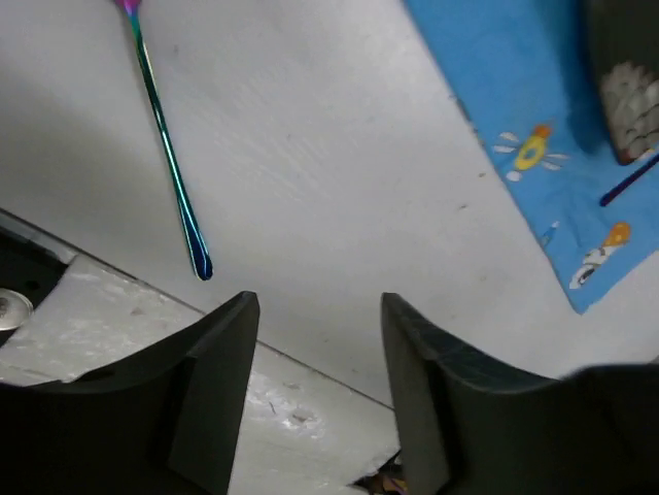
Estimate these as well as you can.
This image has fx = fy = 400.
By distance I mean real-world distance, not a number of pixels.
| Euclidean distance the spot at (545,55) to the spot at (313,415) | 34.7 cm |
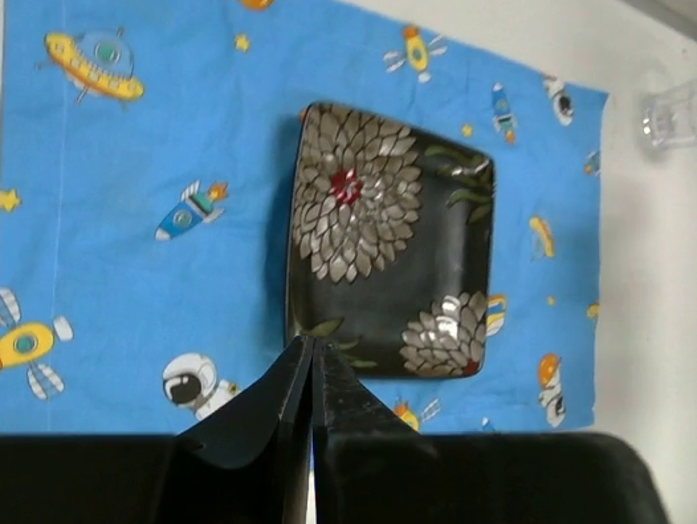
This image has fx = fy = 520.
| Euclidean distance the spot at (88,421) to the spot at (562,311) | 44.5 cm |
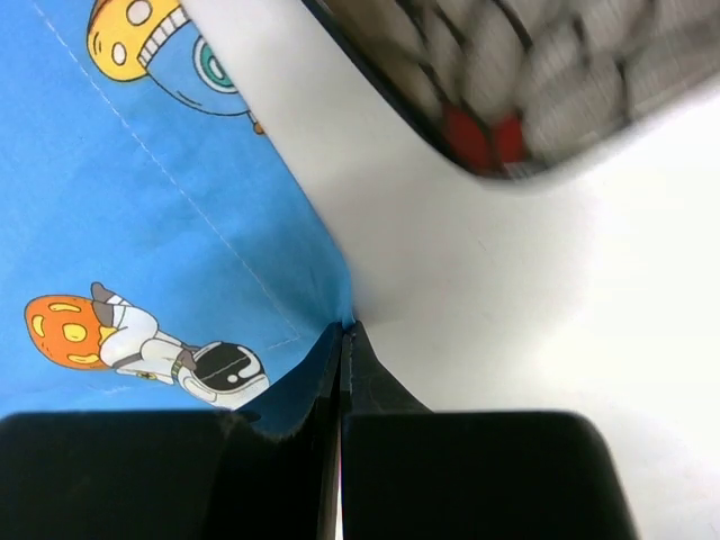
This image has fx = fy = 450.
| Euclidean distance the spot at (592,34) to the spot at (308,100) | 6.1 cm |
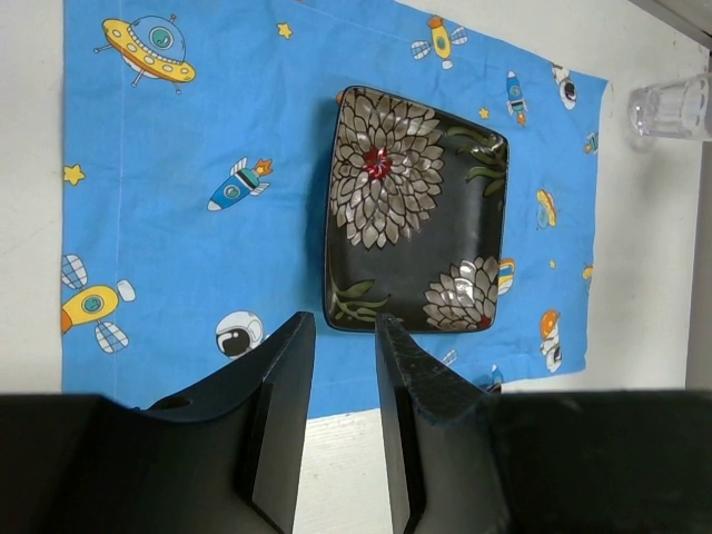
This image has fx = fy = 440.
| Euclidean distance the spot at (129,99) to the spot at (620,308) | 61.5 cm |
